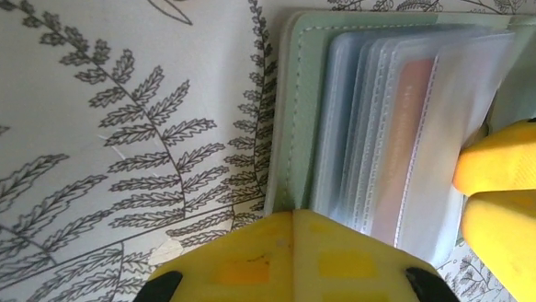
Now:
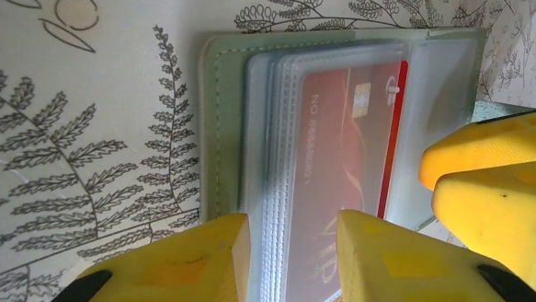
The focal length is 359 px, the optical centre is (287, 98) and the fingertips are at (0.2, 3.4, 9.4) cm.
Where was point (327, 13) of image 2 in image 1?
out of view
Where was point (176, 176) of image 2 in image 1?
[259, 158]
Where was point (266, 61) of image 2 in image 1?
[350, 42]
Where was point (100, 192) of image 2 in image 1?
[189, 172]
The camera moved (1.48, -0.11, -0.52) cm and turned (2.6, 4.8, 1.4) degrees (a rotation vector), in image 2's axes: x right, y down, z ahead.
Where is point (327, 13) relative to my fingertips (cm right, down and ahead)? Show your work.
Same point in image 1: out of view, so can't triangulate
Depth by eye ≈ 11.2 cm
Right of the camera = (x - centre x) * depth / focal length = (327 - 287) * 11.2 / 359 = 1.2 cm
Down from the camera = (y - centre y) * depth / focal length = (13 - 98) * 11.2 / 359 = -2.7 cm
From the fingertips = (right, down, depth) - fingertips = (1.2, -2.7, 11.2) - (0.2, 3.4, 9.4) = (1.0, -6.1, 1.8) cm
If I closed now, would that point be between the fingertips? no
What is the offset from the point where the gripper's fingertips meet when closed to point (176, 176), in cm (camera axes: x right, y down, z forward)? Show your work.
Same point in image 1: (259, 158)
Lens distortion: small
Without the rotation = (259, 158) rotated by (-2.6, -4.8, -1.4) degrees = (230, 177)
Disparity in x = 230 - 176 = 54 px
Pixels from centre = 230 - 287 = -57 px
Depth = (focal length * move right - pixels from centre * move ahead) / disparity = (359 * 1.48 - (-57) * (-0.52)) / 54 = (531.32 - 29.64) / 54 = 501.68 / 54 = 9.3 cm
Right of the camera = (x - centre x) * depth / focal length = (176 - 287) * 9.3 / 359 = -2.9 cm
Down from the camera = (y - centre y) * depth / focal length = (176 - 98) * 9.3 / 359 = 2.0 cm
From the fingertips = (right, down, depth) - fingertips = (-2.9, 2.0, 9.3) - (0.2, 3.4, 9.4) = (-3.1, -1.4, -0.1) cm
If I closed now, would that point be between the fingertips? maybe
